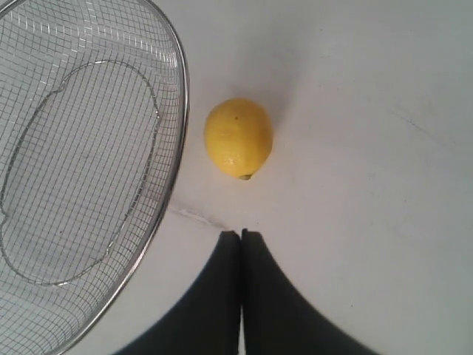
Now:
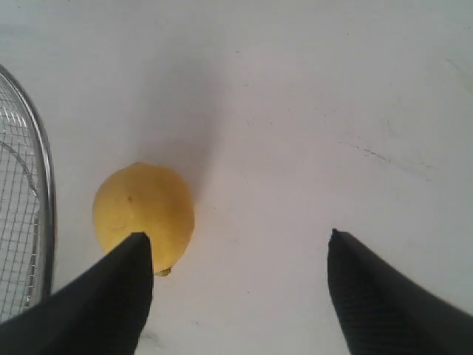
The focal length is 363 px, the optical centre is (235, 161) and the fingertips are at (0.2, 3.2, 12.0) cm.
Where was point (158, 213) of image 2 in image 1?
[253, 132]
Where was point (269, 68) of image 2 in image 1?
[343, 47]
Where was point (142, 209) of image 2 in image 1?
[244, 126]
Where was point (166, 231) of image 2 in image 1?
[256, 145]
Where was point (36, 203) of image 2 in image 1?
[157, 118]
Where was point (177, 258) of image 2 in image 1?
[258, 169]
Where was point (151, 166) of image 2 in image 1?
[250, 102]
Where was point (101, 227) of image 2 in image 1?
[211, 134]
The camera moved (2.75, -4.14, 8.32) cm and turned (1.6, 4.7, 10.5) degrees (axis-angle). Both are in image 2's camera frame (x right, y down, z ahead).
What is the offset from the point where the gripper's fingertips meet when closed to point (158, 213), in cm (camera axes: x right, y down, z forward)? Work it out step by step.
In image 1: (253, 132)
Lens distortion: small
Corrected for the turn = (253, 132) rotated by (-1.6, -4.7, -10.5) degrees = (219, 142)
Disparity in y = 142 - 213 = -71 px
Pixels from centre = 142 - 161 = -19 px
Depth = (focal length * move down - pixels from centre * move ahead) / disparity = (363 * (-4.14) - (-19) * 8.32) / (-71) = (-1502.82 - (-158.08)) / (-71) = -1344.74 / (-71) = 18.9 cm
Right of the camera = (x - centre x) * depth / focal length = (158 - 235) * 18.9 / 363 = -4.0 cm
Down from the camera = (y - centre y) * depth / focal length = (213 - 161) * 18.9 / 363 = 2.7 cm
Offset = (right, down, depth) - fingertips = (-4.0, 2.7, 18.9) - (0.2, 3.2, 12.0) = (-4.2, -0.5, 6.9) cm
If I closed now, would that point be between the fingertips? no
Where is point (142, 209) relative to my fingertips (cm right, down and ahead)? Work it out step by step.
In image 1: (244, 126)
Lens distortion: small
Corrected for the turn = (244, 126) rotated by (-1.6, -4.7, -10.5) degrees = (209, 138)
Disparity in y = 138 - 209 = -71 px
Pixels from centre = 138 - 161 = -23 px
Depth = (focal length * move down - pixels from centre * move ahead) / disparity = (363 * (-4.14) - (-23) * 8.32) / (-71) = (-1502.82 - (-191.36)) / (-71) = -1311.46 / (-71) = 18.5 cm
Right of the camera = (x - centre x) * depth / focal length = (142 - 235) * 18.5 / 363 = -4.7 cm
Down from the camera = (y - centre y) * depth / focal length = (209 - 161) * 18.5 / 363 = 2.4 cm
Offset = (right, down, depth) - fingertips = (-4.7, 2.4, 18.5) - (0.2, 3.2, 12.0) = (-4.9, -0.8, 6.5) cm
If I closed now, would that point be between the fingertips? no
